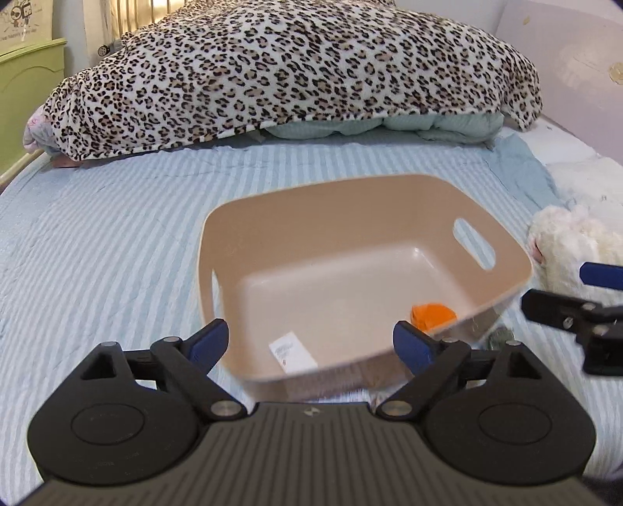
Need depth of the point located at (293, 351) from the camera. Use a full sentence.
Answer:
The range from the camera to the point located at (293, 351) is 291 mm.
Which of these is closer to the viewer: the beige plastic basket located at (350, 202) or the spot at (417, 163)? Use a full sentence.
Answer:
In this photo, of the beige plastic basket located at (350, 202) and the spot at (417, 163), the one closer to the camera is the beige plastic basket located at (350, 202).
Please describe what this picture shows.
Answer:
A beige plastic basket holding an orange item and a white label or slip rests on a bed with a light blue striped cover, with leopard-print bedding behind it and a black gripper in the foreground.
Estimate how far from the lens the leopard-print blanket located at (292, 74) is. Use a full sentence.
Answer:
From where the picture was taken, the leopard-print blanket located at (292, 74) is about 532 mm away.
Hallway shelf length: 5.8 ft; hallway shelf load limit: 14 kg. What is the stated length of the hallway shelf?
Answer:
The stated length of the hallway shelf is 5.8 ft.
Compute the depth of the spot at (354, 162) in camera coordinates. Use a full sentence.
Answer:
As far as I can tell, the spot at (354, 162) is 588 mm from the camera.
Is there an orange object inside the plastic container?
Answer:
Yes, there is.
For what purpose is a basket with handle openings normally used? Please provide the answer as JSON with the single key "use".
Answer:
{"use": "storing and carrying items"}
